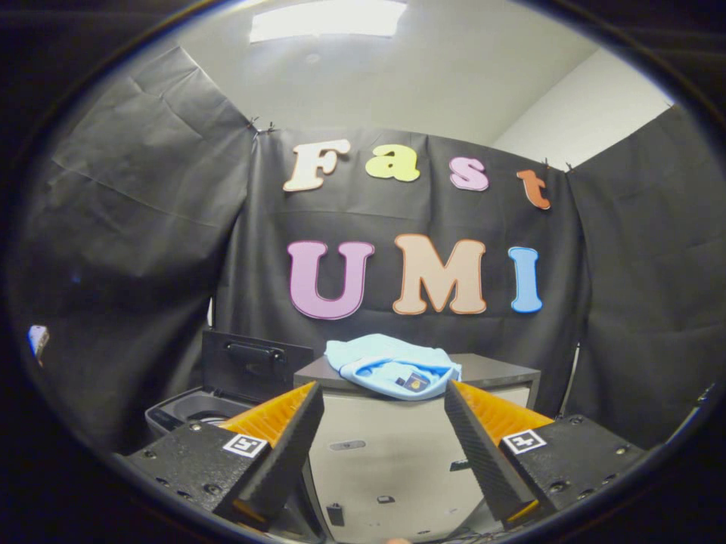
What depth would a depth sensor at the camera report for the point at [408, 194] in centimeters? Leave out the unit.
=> 85
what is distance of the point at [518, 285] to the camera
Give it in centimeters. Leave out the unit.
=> 76
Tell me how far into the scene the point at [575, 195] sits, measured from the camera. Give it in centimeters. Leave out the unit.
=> 82
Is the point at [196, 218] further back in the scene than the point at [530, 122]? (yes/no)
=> no
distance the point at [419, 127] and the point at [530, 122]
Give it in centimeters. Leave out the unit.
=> 94
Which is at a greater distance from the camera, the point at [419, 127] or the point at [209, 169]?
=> point at [419, 127]
